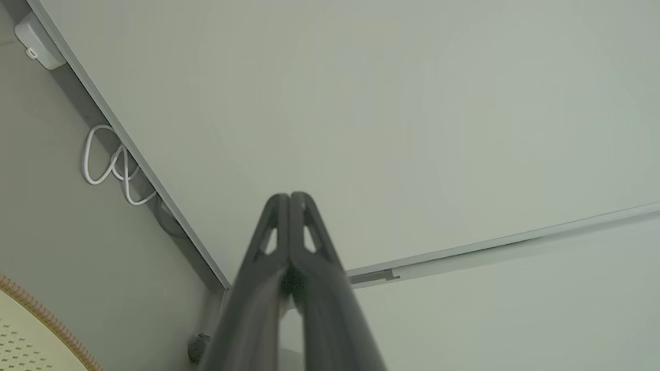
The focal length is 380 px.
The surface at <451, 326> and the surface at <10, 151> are 1084 millimeters apart.
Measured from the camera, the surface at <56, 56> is 643 millimeters away.
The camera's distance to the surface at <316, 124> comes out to 721 millimeters.
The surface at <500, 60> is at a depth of 657 millimeters.
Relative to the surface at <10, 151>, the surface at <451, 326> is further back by 516 millimeters.
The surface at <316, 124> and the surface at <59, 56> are 501 millimeters apart.
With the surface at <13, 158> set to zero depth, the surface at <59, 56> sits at 98 millimeters.
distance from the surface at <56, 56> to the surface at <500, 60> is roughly 805 millimeters
